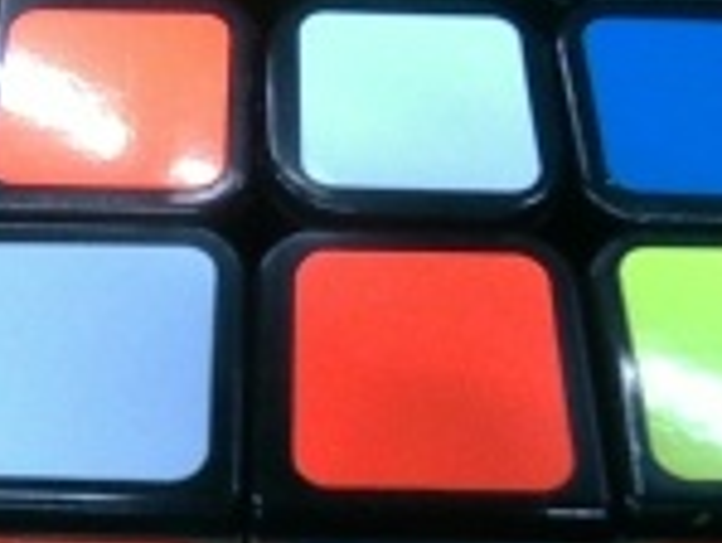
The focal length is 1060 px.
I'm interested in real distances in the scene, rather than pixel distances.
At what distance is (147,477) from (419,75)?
1.36 inches

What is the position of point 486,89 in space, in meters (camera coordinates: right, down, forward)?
(0.008, -0.012, 0.076)

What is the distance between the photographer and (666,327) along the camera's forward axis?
0.219ft

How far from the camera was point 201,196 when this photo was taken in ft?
0.228

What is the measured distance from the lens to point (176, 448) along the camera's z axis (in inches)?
2.36

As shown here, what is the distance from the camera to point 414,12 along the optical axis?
79mm

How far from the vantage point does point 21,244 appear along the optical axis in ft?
0.216

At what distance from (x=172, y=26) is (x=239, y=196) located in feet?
0.051

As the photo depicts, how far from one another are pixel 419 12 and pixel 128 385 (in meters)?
0.036

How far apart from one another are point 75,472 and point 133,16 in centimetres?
3.5

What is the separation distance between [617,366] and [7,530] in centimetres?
3.8

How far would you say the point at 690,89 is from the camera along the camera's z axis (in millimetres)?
77

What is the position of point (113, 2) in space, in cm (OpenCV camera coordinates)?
(-1.8, -2.0, 7.7)

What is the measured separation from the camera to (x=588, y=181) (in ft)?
0.236

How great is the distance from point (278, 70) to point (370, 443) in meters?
0.029

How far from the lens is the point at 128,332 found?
0.209 ft

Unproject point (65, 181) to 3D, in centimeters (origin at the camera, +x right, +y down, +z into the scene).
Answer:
(-2.0, -0.6, 6.9)

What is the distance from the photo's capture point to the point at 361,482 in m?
0.060
